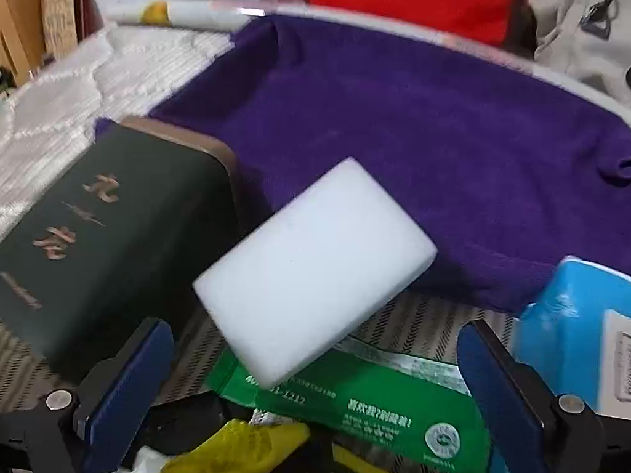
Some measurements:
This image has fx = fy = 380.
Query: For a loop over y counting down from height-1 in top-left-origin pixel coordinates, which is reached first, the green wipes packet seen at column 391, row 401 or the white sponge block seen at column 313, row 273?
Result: the green wipes packet
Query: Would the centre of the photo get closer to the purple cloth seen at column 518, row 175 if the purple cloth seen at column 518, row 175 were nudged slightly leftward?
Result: yes
